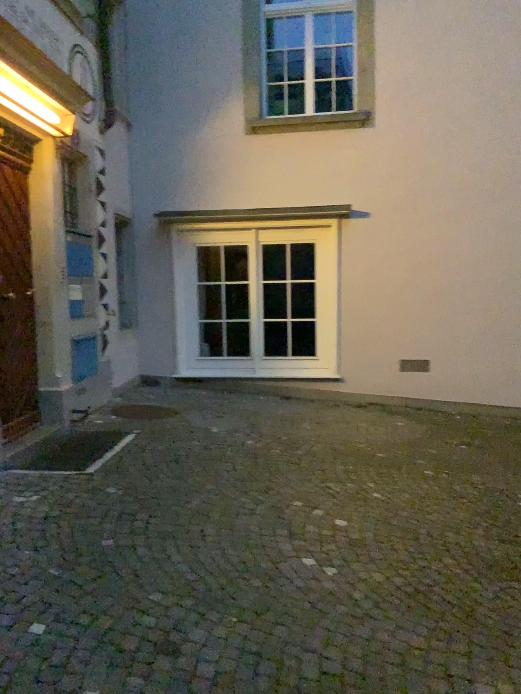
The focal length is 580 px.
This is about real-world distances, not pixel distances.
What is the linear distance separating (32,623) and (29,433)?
2587 mm

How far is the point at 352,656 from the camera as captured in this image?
2.27 meters

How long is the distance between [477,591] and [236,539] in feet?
4.05

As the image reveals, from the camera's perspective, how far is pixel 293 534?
10.6 ft

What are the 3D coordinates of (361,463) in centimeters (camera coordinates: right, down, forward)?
(79, 97, 449)

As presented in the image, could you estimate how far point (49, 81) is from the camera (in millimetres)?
4367

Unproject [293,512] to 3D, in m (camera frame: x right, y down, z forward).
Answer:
(0.21, 1.06, 3.52)

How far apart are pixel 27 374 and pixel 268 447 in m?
2.11

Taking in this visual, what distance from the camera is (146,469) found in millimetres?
4039

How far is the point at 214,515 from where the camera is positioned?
3.39 m

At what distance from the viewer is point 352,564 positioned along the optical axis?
2.96 m

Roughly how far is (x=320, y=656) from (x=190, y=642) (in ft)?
1.68

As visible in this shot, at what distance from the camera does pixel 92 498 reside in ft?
11.4

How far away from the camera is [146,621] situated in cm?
238

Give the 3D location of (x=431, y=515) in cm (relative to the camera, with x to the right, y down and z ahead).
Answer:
(109, 111, 364)

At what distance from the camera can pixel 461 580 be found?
2.88 meters

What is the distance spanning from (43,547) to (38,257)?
2630mm

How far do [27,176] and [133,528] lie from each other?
301 centimetres
